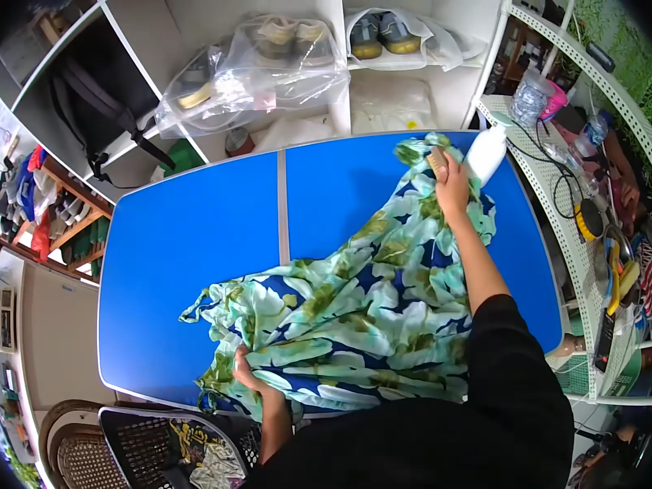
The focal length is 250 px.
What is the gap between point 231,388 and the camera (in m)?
0.372

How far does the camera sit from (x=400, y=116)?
756 millimetres

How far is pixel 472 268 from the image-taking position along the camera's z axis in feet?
1.143

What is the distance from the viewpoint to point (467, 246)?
1.226ft

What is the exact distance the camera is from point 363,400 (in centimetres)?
32.6

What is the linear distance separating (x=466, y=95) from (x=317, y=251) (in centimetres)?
68.7

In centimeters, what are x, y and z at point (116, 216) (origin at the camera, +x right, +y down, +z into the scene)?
(-71.5, -10.0, 62.6)

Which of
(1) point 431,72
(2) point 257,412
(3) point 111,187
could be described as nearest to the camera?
(2) point 257,412

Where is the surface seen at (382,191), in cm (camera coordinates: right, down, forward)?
(11.9, -11.1, 50.9)

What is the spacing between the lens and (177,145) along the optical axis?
71.0 cm

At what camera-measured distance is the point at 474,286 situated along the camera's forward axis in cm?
33.7

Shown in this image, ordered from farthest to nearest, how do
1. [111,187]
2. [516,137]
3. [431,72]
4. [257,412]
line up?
[431,72]
[111,187]
[516,137]
[257,412]

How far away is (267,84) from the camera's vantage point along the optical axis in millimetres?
428

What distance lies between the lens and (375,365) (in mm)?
370

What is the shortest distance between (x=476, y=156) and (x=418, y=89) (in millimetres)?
510

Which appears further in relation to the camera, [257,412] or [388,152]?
[388,152]

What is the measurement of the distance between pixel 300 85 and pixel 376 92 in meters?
0.453

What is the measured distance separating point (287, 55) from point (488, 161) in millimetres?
474

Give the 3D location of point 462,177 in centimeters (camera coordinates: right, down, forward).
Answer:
(26.7, -13.3, 42.5)

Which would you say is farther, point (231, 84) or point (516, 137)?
point (516, 137)

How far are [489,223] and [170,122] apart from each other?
0.714 m

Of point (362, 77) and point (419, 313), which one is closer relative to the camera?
point (419, 313)

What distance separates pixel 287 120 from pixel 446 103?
1.995ft
